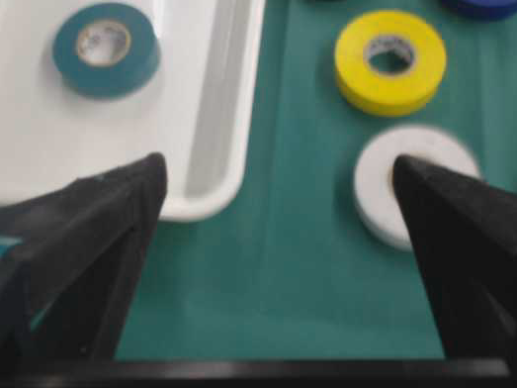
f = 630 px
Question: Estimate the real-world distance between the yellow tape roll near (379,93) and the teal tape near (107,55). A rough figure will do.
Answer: The distance of the yellow tape roll near (379,93) from the teal tape near (107,55) is about 190 mm.

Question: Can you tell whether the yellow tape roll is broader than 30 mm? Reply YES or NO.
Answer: YES

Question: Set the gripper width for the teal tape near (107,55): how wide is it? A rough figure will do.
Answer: A grasp on the teal tape near (107,55) requires a jaw opening of about 68 mm.

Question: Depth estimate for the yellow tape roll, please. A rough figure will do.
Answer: The yellow tape roll sits 417 mm from the camera.

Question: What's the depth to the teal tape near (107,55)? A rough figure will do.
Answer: The depth at the teal tape near (107,55) is 440 mm.

